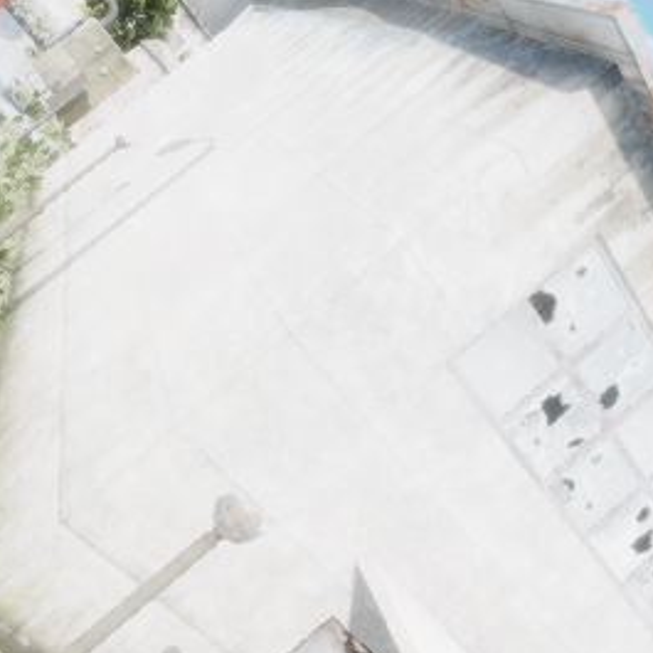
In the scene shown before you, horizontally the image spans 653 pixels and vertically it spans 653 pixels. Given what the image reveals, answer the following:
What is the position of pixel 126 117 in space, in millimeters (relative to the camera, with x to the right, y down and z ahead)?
(-5241, -5629, 20421)

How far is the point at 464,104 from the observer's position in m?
8.59

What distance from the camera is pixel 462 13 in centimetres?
1065

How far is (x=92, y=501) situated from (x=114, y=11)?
40604 mm

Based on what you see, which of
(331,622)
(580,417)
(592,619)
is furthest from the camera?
(580,417)

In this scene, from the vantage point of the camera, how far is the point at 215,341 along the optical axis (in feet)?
26.7

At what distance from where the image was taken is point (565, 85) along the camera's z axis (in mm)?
7523

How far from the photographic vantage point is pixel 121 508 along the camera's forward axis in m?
7.63

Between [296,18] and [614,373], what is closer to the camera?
[296,18]

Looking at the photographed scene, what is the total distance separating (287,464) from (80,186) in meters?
11.7

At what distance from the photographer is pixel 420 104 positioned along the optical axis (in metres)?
9.34

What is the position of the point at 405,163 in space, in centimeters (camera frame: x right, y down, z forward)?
(87, -181, 842)

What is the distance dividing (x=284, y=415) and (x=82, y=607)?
2.63m

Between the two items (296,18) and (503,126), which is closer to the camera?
(503,126)

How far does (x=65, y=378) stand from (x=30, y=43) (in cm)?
4199

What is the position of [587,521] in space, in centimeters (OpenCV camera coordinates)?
(1080, 774, 3336)

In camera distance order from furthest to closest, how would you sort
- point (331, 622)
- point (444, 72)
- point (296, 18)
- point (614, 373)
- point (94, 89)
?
point (94, 89) → point (614, 373) → point (296, 18) → point (444, 72) → point (331, 622)

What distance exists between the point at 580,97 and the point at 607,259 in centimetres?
183

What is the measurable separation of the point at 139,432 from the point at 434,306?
308cm

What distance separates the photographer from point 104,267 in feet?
39.8

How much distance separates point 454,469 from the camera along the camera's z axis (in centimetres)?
863

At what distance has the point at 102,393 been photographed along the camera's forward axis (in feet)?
29.2
